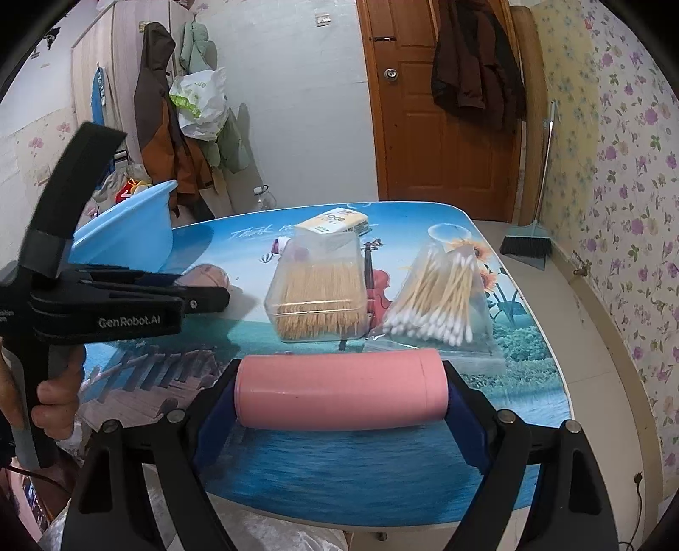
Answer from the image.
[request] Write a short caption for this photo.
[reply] Gripper holding a pink cylinder over a table
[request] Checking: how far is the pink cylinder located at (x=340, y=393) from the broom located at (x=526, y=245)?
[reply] 1.38 m
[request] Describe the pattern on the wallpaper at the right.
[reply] Purple and pink flowers with green leaves
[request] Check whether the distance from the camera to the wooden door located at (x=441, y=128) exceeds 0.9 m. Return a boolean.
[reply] true
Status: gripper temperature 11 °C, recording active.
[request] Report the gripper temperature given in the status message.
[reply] The gripper temperature is 11 °C.
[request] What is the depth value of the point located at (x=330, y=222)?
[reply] 0.25 m
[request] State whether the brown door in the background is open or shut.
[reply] Shut
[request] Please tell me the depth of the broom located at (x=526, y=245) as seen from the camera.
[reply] 1.06 m
